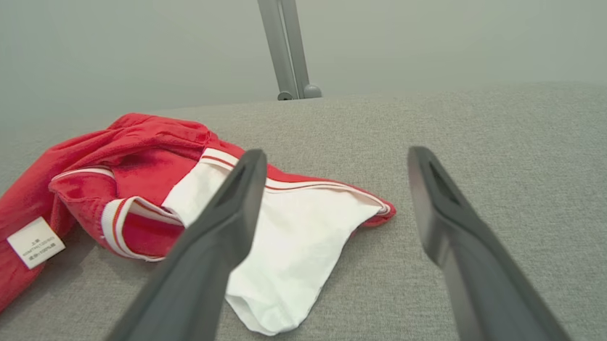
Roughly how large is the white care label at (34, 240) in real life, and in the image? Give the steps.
True size ≈ 2.9 cm
Edges: (25, 226), (46, 259)
Size in the image = √((46 − 25)² + (259 − 226)²) = 39 px
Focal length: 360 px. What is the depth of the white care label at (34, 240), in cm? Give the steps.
Distance from the camera = focal length × true size / size in the image = 360 × 2.9 / 39 = 26.8 cm
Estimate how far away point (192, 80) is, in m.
0.836
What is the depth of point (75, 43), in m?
0.818
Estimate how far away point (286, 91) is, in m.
0.826
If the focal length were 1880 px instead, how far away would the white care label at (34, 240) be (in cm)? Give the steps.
Distance from the camera = focal length × true size / size in the image = 1880 × 2.9 / 39 = 139.8 cm
